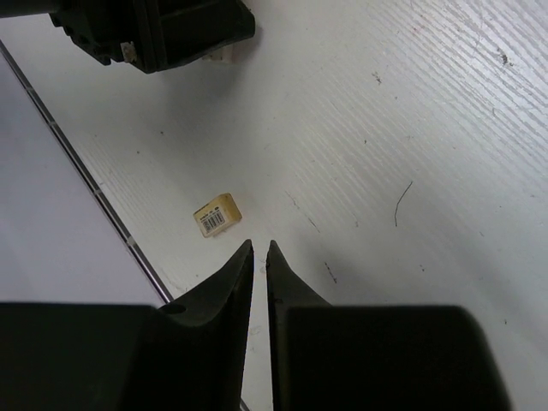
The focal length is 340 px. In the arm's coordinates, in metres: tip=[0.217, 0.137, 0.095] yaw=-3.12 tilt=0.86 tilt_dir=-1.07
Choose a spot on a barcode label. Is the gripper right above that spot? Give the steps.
Barcode label: pixel (216, 213)
Where the gripper would land: (324, 219)
Error right in the image ≈ -0.081 m
Error up in the image ≈ -0.001 m
Image right, in the arm's axes = (cos(yaw), sin(yaw)) = (cos(-3.12), sin(-3.12)) = (-1.000, -0.022)
Image up, in the arm's axes = (-sin(yaw), cos(yaw)) = (0.022, -1.000)
Move = error right × image right + error up × image up = -0.081 × (-1.000, -0.022) + (-0.001) × (0.022, -1.000) = (0.081, 0.003) m
Target = tip + move = (0.217, 0.137) + (0.081, 0.003) = (0.298, 0.140) m
Length of the move = √(0.081² + 0.003²) = 0.081 m
Lined up (within 0.02 m)? 0.081 ≥ 0.02, so no
